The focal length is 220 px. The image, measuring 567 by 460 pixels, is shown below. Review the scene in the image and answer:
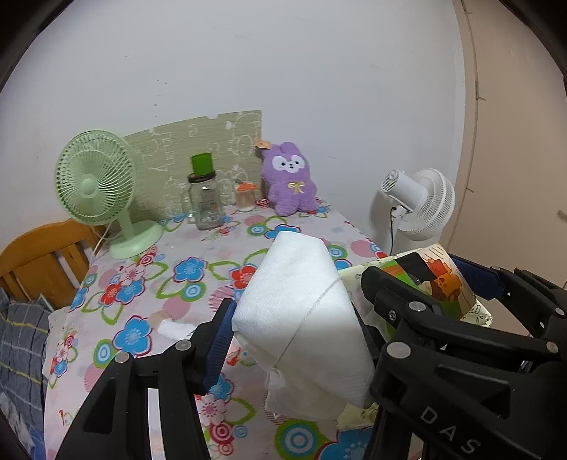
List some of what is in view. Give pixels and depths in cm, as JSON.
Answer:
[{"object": "white foam block", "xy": [301, 312], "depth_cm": 8.5}]

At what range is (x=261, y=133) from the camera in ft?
1.99

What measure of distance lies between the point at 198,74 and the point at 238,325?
0.64 metres

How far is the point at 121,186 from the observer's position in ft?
1.17

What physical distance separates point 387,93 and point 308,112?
34.9 centimetres

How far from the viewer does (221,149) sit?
59.3 cm

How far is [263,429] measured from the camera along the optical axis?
15.9cm

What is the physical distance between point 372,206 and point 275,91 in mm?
594

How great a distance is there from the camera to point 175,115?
49.9 cm

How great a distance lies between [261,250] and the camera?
44.8 cm

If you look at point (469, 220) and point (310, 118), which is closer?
point (310, 118)

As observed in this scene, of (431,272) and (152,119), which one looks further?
(152,119)

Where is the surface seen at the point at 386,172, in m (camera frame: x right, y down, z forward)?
(0.421, -0.244, 0.811)

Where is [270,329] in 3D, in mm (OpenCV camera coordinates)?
(-5, 42, 86)

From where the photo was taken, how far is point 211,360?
0.07 meters

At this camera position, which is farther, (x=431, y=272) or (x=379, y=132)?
(x=379, y=132)

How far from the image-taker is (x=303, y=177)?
584 mm

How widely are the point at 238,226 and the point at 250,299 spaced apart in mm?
454
